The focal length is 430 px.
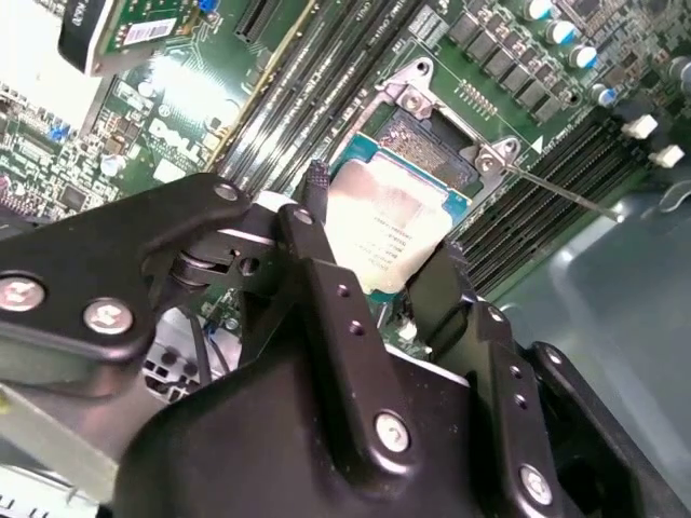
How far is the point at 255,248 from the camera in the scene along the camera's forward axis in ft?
0.335

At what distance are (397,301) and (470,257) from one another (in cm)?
4.7

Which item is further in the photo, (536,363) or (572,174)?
(572,174)

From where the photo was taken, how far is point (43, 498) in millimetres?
233

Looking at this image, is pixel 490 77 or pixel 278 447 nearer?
pixel 278 447

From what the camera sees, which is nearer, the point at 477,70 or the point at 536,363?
the point at 536,363

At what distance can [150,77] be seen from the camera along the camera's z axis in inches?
7.57

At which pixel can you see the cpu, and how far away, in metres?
[383, 221], 0.142 metres

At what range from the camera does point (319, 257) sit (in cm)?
9.7

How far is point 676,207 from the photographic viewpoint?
0.188 metres

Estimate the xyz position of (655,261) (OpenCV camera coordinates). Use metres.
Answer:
(0.134, 0.002, 0.181)

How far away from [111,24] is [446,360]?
13.1cm

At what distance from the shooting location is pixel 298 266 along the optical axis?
0.297ft

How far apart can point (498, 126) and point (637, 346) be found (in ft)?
0.358

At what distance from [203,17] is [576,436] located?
19.8cm

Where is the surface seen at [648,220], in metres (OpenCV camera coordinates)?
(0.141, -0.017, 0.197)

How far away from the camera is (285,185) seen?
0.701 ft

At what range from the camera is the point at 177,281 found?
0.327ft
